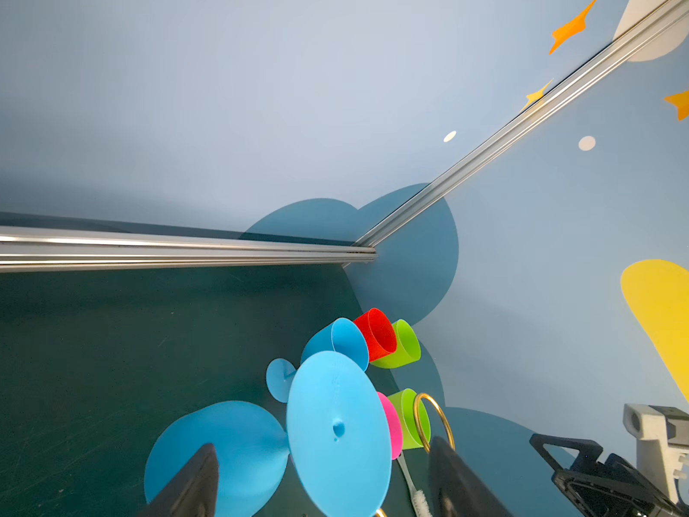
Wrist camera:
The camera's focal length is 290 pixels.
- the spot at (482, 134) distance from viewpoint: 65.7 centimeters
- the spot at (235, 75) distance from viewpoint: 27.1 centimeters
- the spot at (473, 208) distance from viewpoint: 73.5 centimeters
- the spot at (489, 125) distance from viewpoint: 63.1 centimeters
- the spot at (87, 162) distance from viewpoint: 26.4 centimeters
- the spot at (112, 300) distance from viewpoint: 34.0 centimeters
